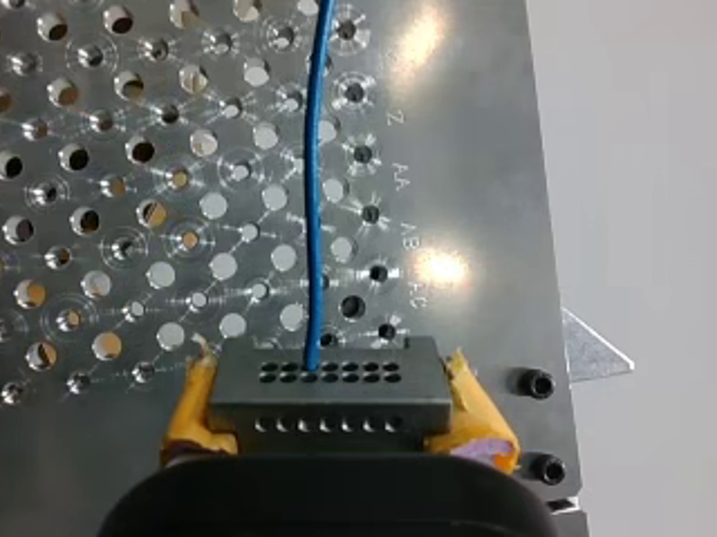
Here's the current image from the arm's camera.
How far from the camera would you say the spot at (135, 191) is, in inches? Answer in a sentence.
Measured from the camera, the spot at (135, 191) is 8.3 in away.
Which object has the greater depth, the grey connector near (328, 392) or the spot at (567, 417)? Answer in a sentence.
Of the grey connector near (328, 392) and the spot at (567, 417), the more distant from the viewpoint is the spot at (567, 417).
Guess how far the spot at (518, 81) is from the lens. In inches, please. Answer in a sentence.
The estimated depth of the spot at (518, 81) from the camera is 9.1 in.
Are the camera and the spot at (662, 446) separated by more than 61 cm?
No.
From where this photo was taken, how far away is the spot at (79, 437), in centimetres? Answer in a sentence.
In this image, the depth of the spot at (79, 437) is roughly 20.8 cm.
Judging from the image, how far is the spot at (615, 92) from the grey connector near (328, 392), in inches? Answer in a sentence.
distance from the spot at (615, 92) to the grey connector near (328, 392) is roughly 7.9 in
